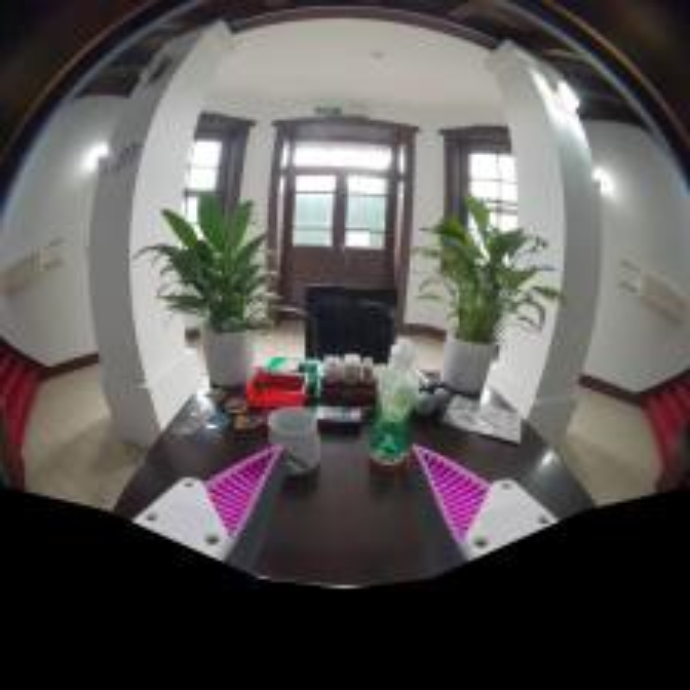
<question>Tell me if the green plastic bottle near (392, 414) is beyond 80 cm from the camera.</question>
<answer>No.</answer>
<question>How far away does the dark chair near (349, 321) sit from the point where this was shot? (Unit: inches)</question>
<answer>45.7 in.</answer>
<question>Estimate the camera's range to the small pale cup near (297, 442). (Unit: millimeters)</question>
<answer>414 mm.</answer>
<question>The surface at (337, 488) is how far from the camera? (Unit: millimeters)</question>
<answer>409 mm.</answer>
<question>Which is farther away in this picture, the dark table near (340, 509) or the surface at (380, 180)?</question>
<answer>The surface at (380, 180).</answer>
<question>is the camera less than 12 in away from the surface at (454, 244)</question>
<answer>No.</answer>
